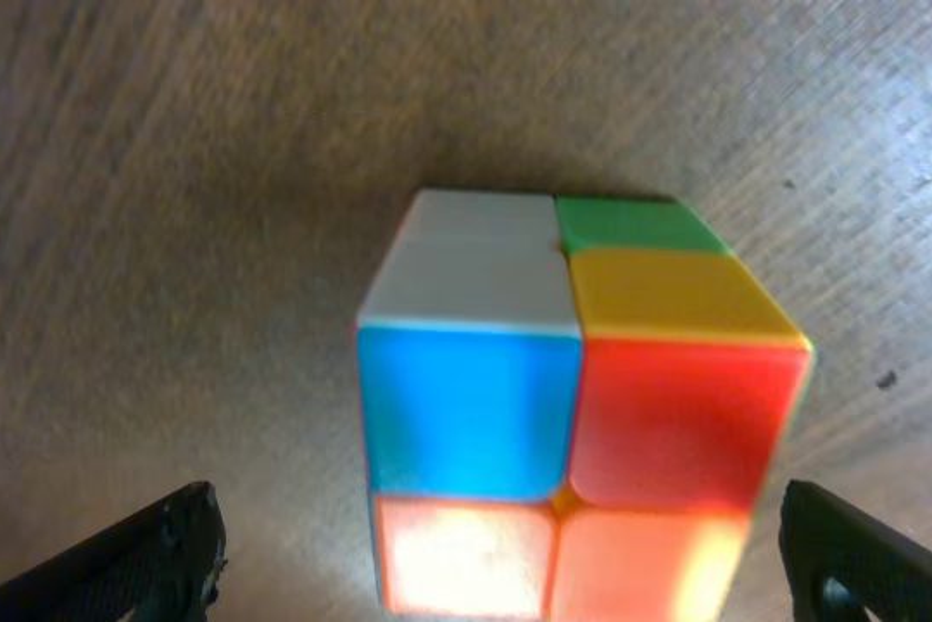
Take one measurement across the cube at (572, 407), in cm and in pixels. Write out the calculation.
Actual size ~ 4.8 cm
Endpoints: (363, 400), (788, 415)
Size in the image = sqrt((788 - 363)**2 + (415 - 400)**2) = 425 px
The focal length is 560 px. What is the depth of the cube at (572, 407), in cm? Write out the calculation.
Depth = focal length * actual size / size in the image = 560 * 4.8 / 425 = 6.3 cm
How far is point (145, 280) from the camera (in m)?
0.11
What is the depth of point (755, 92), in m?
0.09
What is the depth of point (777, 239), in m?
0.10
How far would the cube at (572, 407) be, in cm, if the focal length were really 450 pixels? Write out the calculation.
Depth = focal length * actual size / size in the image = 450 * 4.8 / 425 = 5.1 cm
